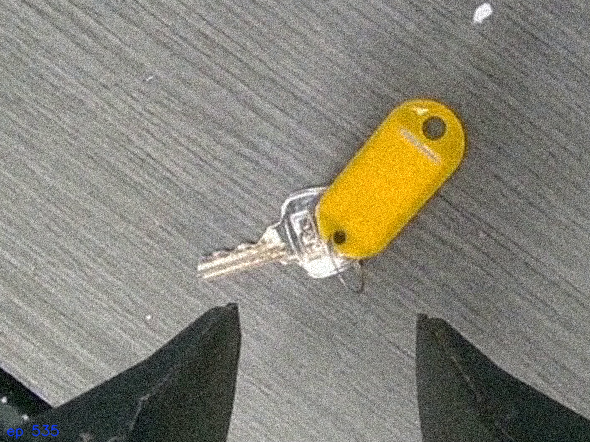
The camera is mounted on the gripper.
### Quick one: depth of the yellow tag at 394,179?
approximately 6.6 inches

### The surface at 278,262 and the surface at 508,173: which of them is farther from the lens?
the surface at 278,262

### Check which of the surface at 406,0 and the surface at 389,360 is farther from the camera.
the surface at 389,360

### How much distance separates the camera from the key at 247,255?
approximately 7.6 inches

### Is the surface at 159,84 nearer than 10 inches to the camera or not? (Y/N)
Y

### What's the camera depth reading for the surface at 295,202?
approximately 7.3 inches

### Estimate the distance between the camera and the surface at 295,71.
approximately 6.9 inches

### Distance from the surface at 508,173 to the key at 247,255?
approximately 3.0 inches

